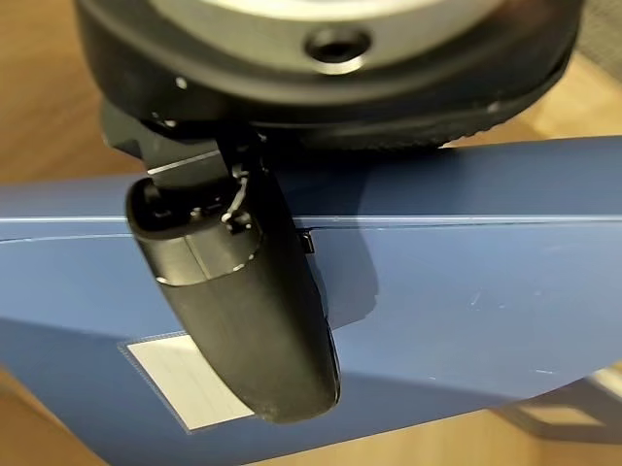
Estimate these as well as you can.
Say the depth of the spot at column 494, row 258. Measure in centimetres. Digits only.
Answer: 8.8
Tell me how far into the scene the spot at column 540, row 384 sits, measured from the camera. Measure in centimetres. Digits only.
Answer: 14.7
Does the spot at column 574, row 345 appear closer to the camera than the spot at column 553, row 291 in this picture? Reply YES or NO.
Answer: NO.
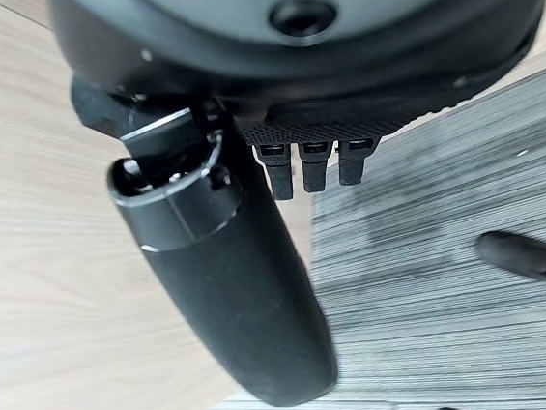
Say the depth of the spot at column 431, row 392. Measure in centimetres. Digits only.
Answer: 52.0
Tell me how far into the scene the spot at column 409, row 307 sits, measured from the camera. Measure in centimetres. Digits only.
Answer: 56.6
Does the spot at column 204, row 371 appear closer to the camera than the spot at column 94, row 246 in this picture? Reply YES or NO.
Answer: NO.
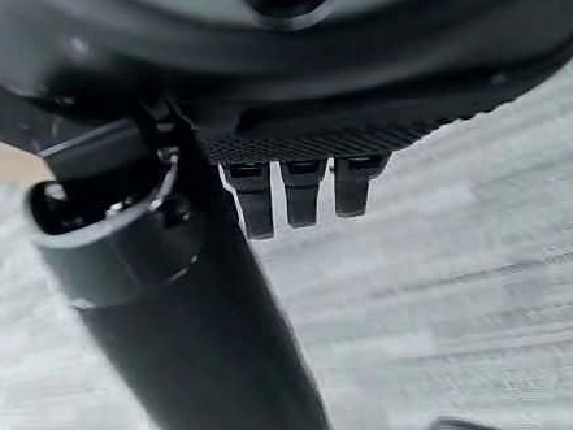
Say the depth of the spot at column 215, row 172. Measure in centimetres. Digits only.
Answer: 6.8
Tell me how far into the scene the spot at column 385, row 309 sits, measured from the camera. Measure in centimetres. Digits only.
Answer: 61.6
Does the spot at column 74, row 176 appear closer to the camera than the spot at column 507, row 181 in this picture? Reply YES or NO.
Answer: YES.
